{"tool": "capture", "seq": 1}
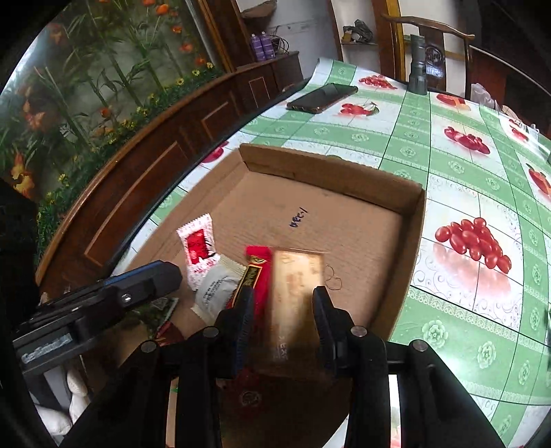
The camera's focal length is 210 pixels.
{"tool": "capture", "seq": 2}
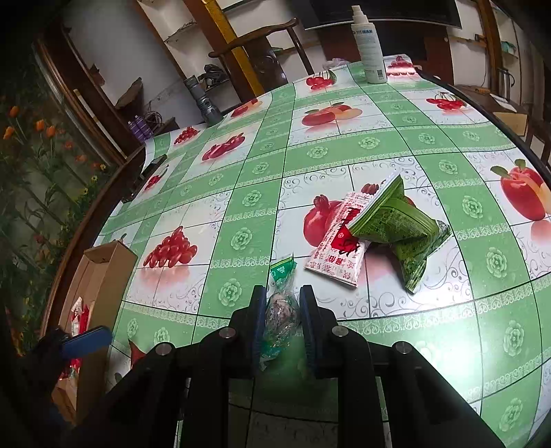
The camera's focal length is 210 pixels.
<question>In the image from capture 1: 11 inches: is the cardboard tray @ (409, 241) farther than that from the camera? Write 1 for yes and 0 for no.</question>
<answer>0</answer>
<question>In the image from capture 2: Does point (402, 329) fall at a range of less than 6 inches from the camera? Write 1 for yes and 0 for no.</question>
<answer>1</answer>
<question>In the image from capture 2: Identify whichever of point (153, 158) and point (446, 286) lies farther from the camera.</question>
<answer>Point (153, 158) sits farther back.</answer>
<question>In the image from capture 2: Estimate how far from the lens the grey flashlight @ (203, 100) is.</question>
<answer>That's 16.6 inches.</answer>
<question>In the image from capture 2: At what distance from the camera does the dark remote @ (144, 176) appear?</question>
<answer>About 17.8 inches.</answer>
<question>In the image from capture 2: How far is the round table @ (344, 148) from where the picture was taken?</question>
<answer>Around 8.0 inches.</answer>
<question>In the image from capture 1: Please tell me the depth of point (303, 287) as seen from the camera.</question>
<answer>5.3 inches, roughly.</answer>
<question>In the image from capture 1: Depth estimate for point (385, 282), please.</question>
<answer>The depth is 5.5 inches.</answer>
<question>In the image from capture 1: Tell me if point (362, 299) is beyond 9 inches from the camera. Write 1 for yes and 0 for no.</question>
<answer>0</answer>
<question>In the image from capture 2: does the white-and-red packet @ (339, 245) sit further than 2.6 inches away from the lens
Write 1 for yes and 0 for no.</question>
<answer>1</answer>
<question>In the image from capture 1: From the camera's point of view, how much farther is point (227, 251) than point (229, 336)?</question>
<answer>Estimated 4.4 inches.</answer>
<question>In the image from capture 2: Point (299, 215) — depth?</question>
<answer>The camera is 6.7 inches from point (299, 215).</answer>
